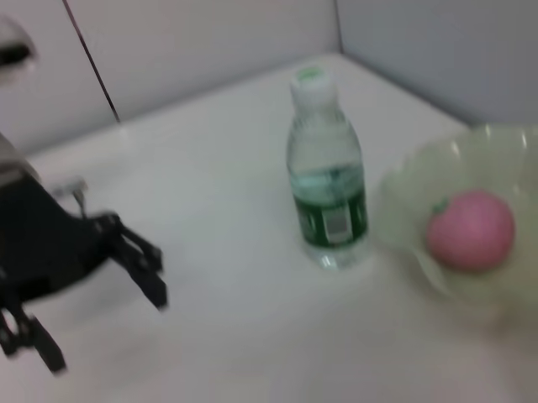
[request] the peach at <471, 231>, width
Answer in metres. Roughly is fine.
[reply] about 0.07 metres
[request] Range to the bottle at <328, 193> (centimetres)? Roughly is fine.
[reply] about 39 centimetres
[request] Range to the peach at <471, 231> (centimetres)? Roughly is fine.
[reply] about 38 centimetres
